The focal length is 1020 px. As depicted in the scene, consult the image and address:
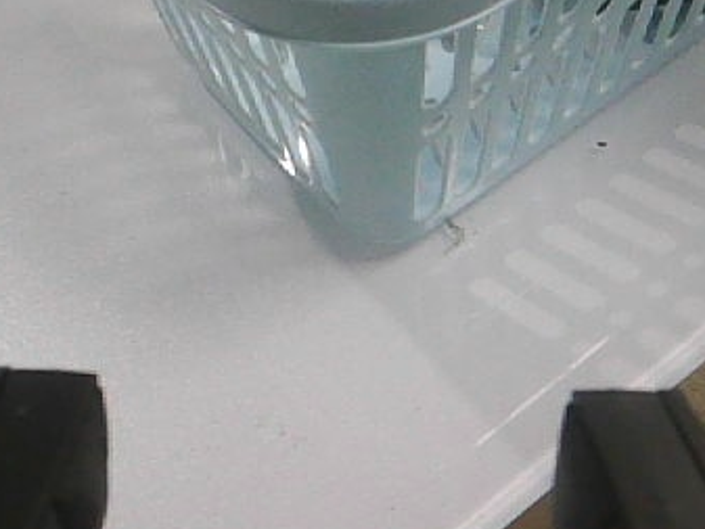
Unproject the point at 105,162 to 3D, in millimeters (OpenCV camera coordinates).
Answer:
(-109, -45, 452)

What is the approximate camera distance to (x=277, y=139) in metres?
0.41

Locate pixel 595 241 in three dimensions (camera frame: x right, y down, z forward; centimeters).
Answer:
(9.8, -0.9, 41.4)

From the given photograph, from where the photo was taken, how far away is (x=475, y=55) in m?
0.33

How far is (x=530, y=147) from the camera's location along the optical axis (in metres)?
0.41

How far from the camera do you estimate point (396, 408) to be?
1.269 feet

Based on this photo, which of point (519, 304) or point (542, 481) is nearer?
point (542, 481)

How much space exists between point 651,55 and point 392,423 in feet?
0.62

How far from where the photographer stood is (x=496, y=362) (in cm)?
39.3

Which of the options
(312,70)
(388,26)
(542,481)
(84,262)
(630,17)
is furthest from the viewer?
(84,262)

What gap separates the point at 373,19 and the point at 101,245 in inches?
8.58

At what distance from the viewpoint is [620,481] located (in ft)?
0.31

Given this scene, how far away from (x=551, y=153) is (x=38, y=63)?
0.798ft

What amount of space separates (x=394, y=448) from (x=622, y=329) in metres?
0.10

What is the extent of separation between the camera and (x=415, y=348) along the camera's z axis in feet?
1.30

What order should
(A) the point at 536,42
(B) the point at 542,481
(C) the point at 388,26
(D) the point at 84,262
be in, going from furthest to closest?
(D) the point at 84,262 > (B) the point at 542,481 > (A) the point at 536,42 > (C) the point at 388,26

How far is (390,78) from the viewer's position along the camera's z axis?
0.30 metres

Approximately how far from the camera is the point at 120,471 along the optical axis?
0.38 metres

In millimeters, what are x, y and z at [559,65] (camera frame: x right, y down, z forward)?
(76, -73, 373)

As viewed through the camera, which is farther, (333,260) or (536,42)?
(333,260)

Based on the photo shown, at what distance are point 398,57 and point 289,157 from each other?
0.13 meters

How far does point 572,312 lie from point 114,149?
0.692ft
